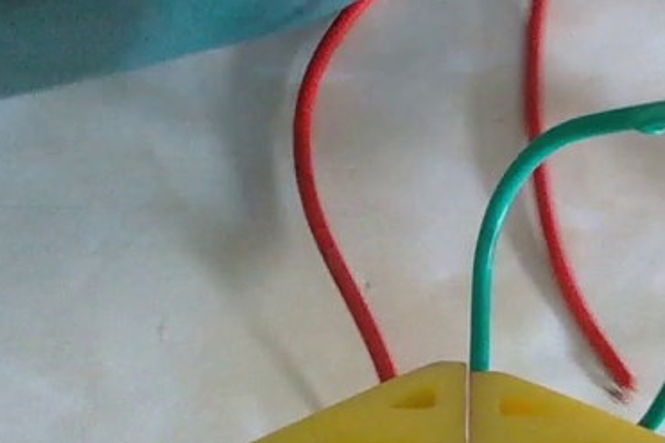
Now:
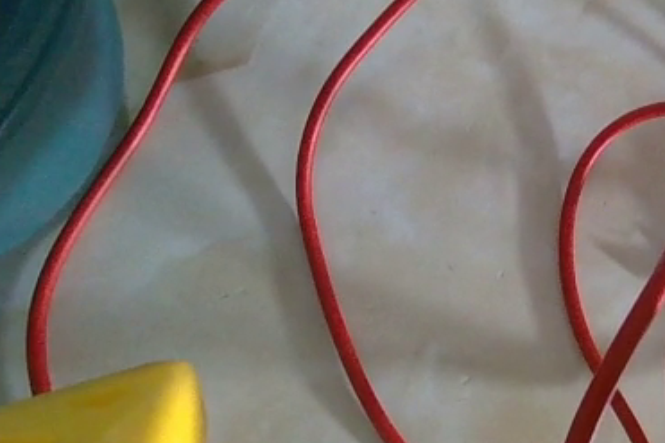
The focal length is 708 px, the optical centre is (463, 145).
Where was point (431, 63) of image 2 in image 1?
out of view
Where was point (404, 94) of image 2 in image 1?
out of view
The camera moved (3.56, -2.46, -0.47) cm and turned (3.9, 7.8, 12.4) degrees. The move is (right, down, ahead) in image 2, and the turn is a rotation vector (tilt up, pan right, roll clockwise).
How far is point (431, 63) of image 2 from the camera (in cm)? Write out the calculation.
Match in image 1: out of view, so can't triangulate
Estimated depth ≈ 16.0 cm
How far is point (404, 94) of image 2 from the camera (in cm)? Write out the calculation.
Match in image 1: out of view, so can't triangulate
Estimated depth ≈ 15.7 cm
